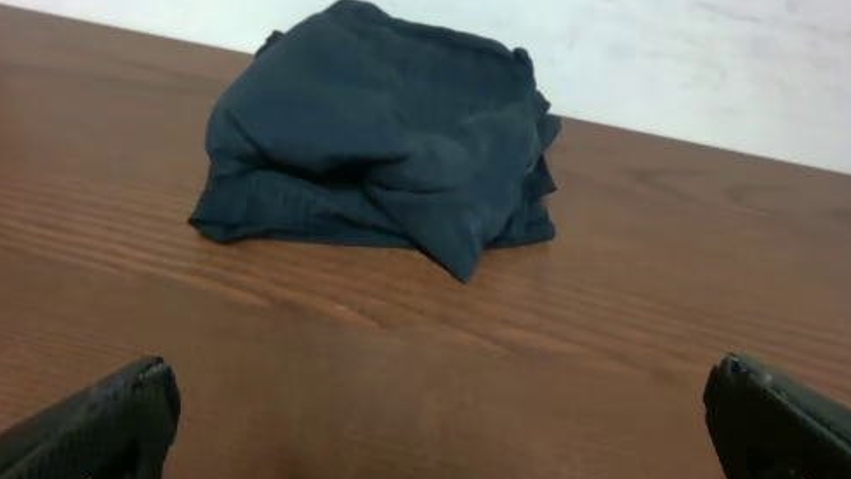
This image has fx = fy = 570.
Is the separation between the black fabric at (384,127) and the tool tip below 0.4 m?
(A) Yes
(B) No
(A) Yes
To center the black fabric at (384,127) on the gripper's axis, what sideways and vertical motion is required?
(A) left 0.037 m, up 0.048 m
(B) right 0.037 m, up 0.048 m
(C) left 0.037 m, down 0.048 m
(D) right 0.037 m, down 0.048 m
(C) left 0.037 m, down 0.048 m
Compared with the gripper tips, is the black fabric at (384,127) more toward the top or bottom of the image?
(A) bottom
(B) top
(B) top
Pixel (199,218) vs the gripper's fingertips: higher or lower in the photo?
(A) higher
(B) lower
(A) higher
